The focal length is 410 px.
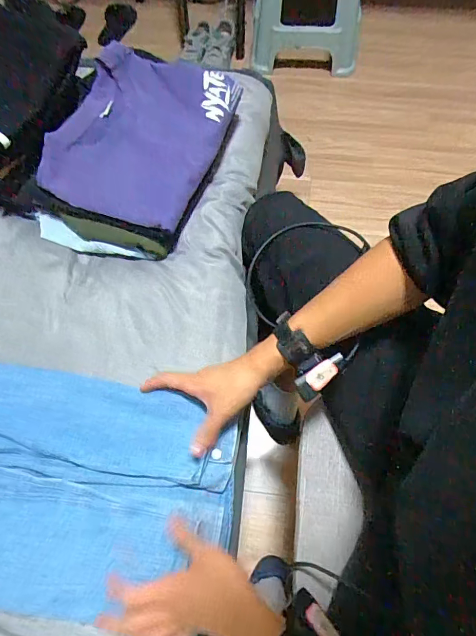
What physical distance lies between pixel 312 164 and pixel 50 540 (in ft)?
4.511

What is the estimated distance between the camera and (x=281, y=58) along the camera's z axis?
1776mm

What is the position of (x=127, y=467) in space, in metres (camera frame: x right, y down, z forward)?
(-0.141, 0.191, 0.519)

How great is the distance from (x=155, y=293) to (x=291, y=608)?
438 millimetres

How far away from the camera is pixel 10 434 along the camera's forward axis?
52.8 centimetres

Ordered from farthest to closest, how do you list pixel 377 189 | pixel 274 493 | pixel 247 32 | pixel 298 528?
1. pixel 247 32
2. pixel 377 189
3. pixel 274 493
4. pixel 298 528

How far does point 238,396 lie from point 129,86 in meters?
0.552

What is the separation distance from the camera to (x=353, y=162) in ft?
4.902

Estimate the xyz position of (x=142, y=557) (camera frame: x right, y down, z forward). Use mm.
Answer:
(-111, 279, 474)

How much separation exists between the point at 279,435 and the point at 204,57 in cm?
164.8

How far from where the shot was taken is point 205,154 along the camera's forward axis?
0.667 metres

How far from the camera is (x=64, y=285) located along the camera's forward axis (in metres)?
0.647

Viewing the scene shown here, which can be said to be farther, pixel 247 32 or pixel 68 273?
pixel 247 32

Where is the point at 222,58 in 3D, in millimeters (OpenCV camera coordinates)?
(-69, -1135, 1779)

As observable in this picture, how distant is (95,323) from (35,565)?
0.319 metres

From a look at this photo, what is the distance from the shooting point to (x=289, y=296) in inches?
25.87

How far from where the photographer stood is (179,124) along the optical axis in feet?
2.171

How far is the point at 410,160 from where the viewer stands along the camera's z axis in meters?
1.546

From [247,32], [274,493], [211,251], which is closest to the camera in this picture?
[211,251]

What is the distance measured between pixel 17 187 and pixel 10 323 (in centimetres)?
22.3

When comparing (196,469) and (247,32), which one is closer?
(196,469)

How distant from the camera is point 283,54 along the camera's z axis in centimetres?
174.2

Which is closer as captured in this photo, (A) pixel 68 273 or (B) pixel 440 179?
(A) pixel 68 273
